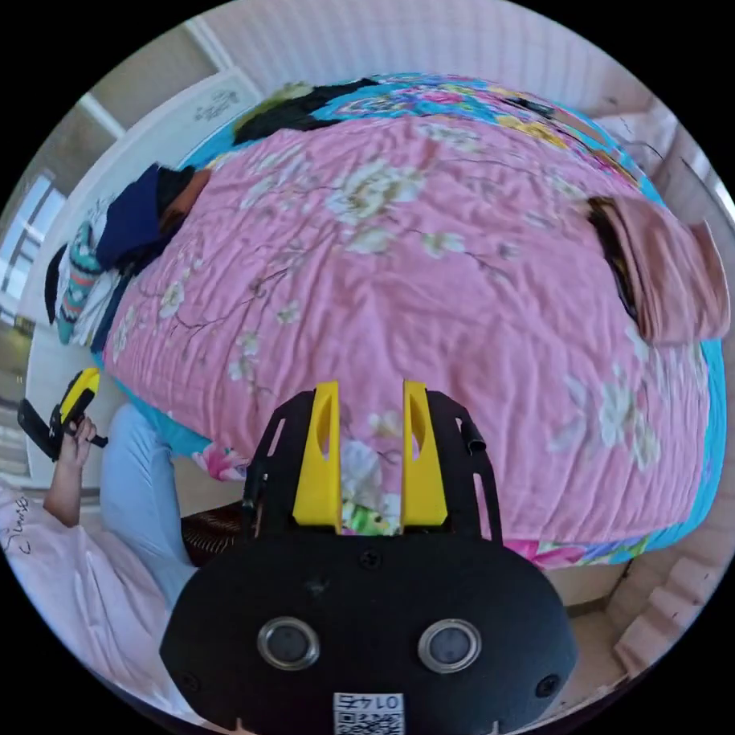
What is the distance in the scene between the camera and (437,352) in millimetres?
220

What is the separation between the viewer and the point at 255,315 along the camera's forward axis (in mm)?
279

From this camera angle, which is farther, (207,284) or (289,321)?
(207,284)

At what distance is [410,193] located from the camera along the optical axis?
28.7 cm

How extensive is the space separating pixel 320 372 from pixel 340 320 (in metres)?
0.06

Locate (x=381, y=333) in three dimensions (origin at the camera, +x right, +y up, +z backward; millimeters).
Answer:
(15, 35, -235)

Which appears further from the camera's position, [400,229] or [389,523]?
[400,229]

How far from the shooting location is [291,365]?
0.818 feet

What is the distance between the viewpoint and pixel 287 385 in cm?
24.5

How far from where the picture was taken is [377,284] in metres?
0.25

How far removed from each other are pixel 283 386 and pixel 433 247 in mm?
244

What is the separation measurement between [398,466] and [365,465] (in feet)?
0.11

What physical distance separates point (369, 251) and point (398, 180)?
0.17 meters

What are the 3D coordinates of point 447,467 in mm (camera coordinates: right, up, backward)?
(27, -34, -69)

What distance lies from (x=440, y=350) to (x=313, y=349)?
0.14 meters

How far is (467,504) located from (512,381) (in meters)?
0.18

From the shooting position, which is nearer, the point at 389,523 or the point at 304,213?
the point at 389,523

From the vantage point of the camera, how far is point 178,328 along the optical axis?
0.32m

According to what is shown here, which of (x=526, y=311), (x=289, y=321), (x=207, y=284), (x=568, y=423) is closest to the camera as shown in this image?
(x=568, y=423)

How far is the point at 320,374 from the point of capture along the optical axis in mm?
239

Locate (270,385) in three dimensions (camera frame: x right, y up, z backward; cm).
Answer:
(-11.4, -2.0, -25.0)

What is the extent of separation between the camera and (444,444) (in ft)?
0.25

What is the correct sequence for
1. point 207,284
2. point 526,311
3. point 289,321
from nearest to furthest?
point 526,311
point 289,321
point 207,284
